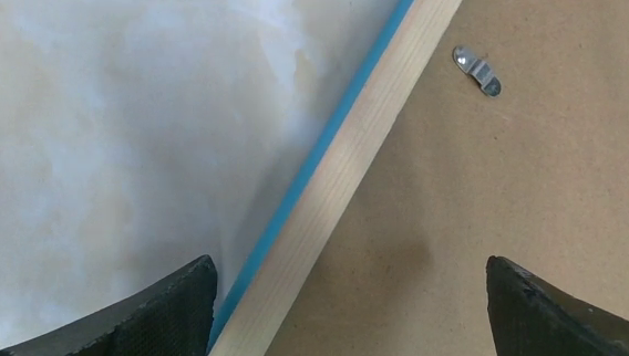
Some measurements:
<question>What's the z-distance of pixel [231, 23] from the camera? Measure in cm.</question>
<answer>15.9 cm</answer>
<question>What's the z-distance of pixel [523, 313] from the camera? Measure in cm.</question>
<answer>11.1 cm</answer>
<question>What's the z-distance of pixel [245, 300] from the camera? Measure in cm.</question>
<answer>14.8 cm</answer>
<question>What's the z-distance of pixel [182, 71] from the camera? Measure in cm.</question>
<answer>15.4 cm</answer>
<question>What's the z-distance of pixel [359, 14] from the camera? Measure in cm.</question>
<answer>17.1 cm</answer>
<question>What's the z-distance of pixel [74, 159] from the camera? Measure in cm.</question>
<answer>14.5 cm</answer>
